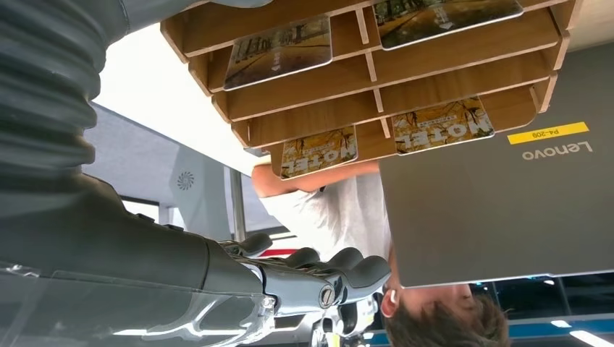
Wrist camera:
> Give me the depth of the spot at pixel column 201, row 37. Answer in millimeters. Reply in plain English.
In this image, the depth of the spot at pixel column 201, row 37 is roughly 155 mm.
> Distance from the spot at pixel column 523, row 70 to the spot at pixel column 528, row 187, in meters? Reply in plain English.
The direct distance between the spot at pixel column 528, row 187 and the spot at pixel column 523, row 70 works out to 0.153 m.
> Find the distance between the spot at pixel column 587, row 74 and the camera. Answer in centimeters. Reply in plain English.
The distance between the lens and the spot at pixel column 587, row 74 is 31.0 cm.
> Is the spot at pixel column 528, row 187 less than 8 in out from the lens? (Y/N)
N
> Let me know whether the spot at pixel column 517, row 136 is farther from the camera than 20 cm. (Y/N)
Y
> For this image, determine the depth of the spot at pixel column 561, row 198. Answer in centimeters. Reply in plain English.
The spot at pixel column 561, row 198 has a depth from the camera of 26.5 cm.
